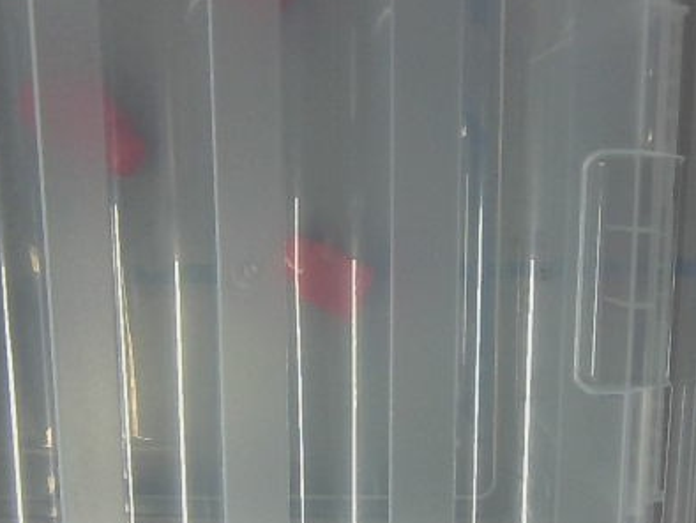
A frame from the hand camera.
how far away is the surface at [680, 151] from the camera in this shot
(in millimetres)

279

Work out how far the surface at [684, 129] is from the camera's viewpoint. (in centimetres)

27.8

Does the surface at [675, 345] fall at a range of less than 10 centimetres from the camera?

Nope.

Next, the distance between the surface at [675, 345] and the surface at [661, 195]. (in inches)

2.2

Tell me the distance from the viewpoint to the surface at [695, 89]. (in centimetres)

27.7

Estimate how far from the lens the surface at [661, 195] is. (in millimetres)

281

